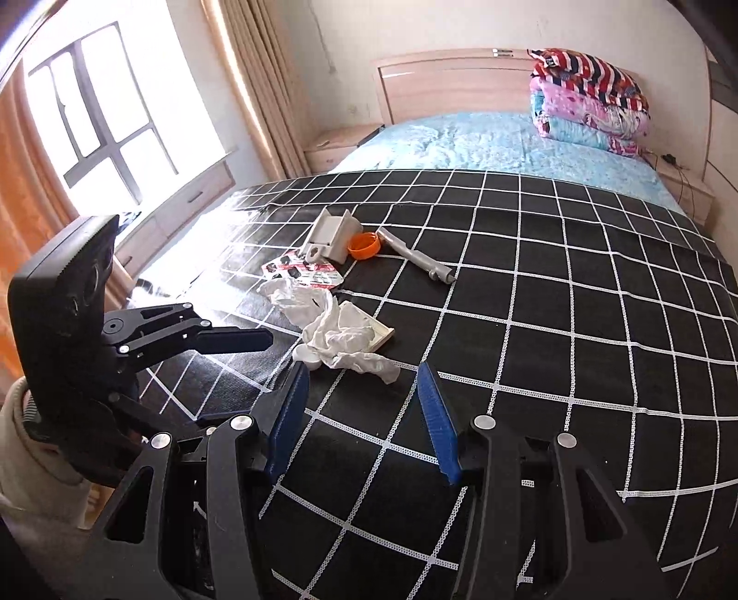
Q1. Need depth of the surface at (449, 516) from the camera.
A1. About 105mm.

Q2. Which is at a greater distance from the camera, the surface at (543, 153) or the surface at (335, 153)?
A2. The surface at (335, 153).

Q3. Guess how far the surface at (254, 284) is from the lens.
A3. About 279mm.

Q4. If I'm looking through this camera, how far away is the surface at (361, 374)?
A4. About 178mm.

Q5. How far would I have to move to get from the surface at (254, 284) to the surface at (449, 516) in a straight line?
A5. About 265mm.

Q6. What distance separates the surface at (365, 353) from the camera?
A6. About 164mm.

